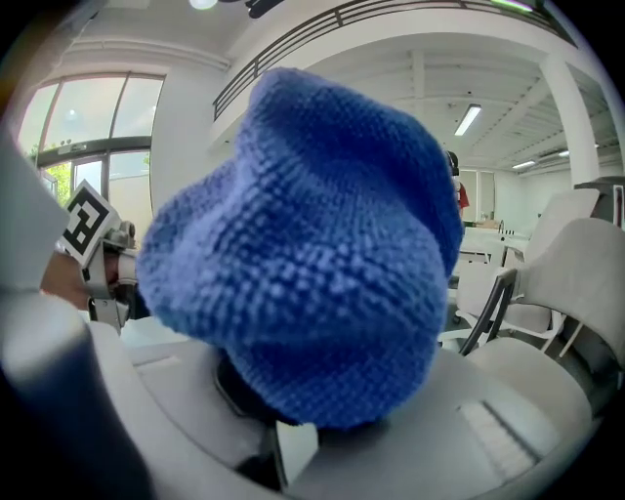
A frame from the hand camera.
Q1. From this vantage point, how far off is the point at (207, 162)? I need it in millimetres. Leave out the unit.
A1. 2475

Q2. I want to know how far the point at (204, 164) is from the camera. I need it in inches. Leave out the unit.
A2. 95.9

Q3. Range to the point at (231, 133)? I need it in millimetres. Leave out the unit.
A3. 2015

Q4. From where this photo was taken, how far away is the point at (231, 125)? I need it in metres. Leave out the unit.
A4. 1.787

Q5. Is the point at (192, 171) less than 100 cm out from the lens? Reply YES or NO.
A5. NO.

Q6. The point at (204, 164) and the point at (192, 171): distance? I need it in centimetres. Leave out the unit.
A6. 29.6

